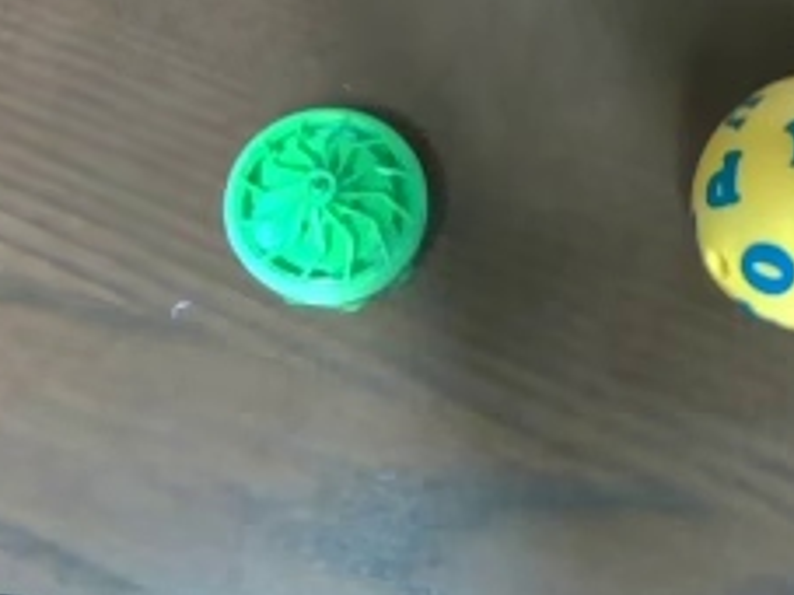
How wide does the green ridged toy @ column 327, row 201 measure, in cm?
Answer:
Somewhere near 5.2cm.
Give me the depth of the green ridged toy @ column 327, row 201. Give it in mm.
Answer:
Roughly 288mm from the viewpoint.
